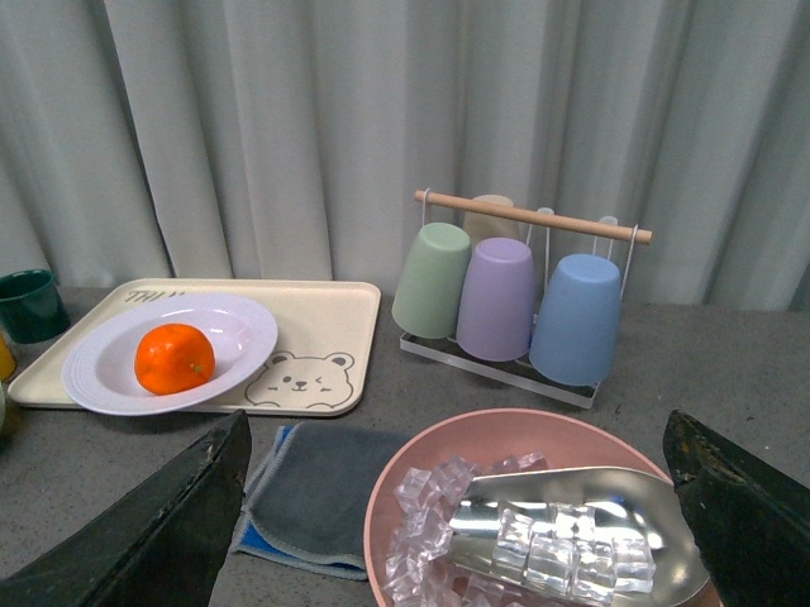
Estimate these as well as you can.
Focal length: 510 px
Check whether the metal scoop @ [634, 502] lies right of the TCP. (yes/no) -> Yes
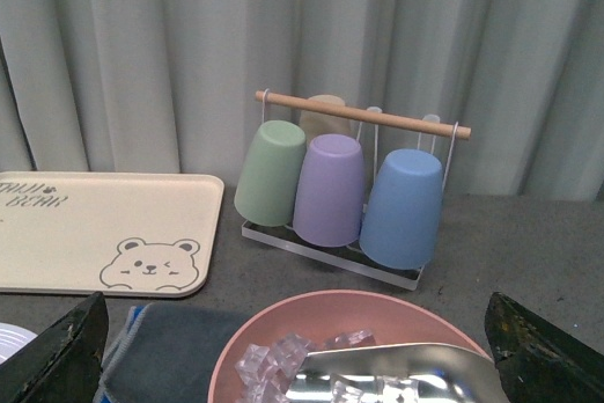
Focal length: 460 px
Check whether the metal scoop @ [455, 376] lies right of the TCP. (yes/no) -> Yes
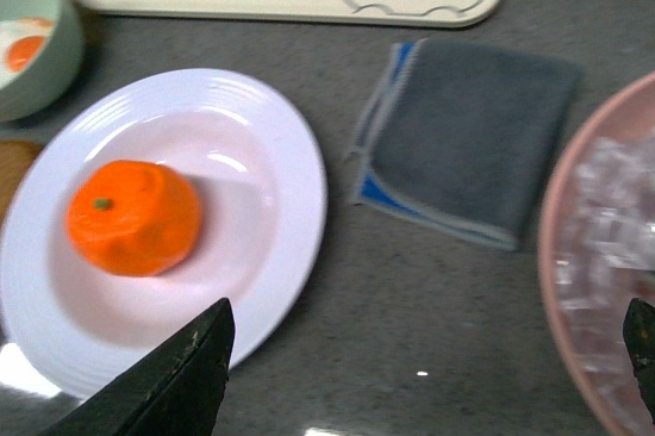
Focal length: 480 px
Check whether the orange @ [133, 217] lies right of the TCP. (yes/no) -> No
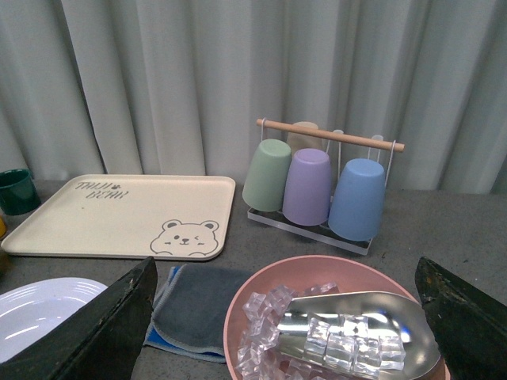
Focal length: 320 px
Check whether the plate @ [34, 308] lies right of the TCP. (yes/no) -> No
